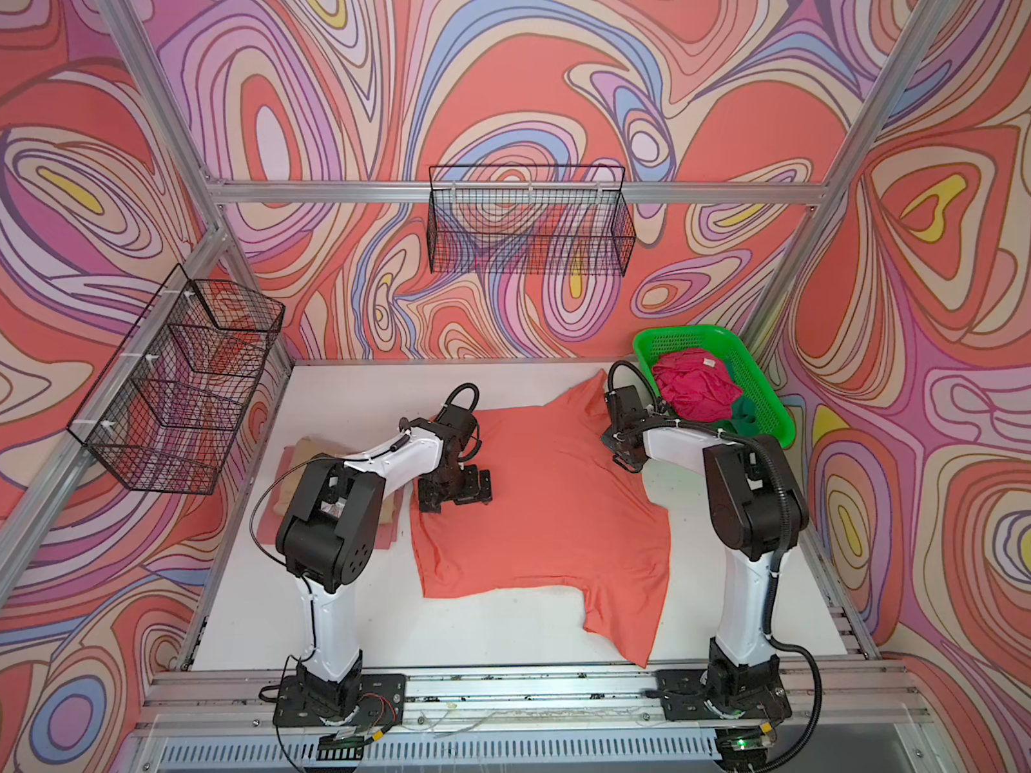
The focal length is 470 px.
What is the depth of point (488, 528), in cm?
94.0
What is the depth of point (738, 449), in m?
0.606
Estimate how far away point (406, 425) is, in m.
0.727
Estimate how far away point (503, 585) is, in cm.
85.7
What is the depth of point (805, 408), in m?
1.022
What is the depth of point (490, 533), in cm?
92.6
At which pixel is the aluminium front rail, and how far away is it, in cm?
(821, 695), 70.4 cm
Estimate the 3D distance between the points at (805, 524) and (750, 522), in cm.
7.6
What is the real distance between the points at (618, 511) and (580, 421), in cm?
24.1
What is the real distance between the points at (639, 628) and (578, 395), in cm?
52.1
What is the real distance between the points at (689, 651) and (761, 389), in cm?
60.2
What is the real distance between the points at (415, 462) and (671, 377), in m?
0.705
